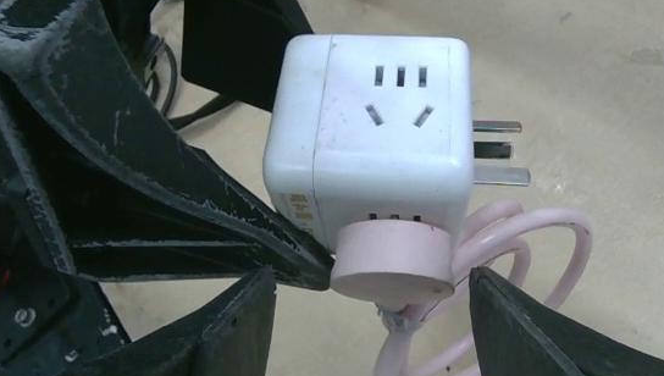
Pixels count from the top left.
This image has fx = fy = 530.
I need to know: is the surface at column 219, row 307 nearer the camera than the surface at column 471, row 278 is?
Yep
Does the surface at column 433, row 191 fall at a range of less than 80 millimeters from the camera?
Nope
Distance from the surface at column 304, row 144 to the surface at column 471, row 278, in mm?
I'd say 56 millimeters.
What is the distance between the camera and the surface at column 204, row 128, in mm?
432 millimeters or so.
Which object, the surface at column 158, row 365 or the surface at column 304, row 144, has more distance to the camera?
The surface at column 304, row 144 is deeper.
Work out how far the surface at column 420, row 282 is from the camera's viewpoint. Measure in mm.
Maybe 141 millimeters.
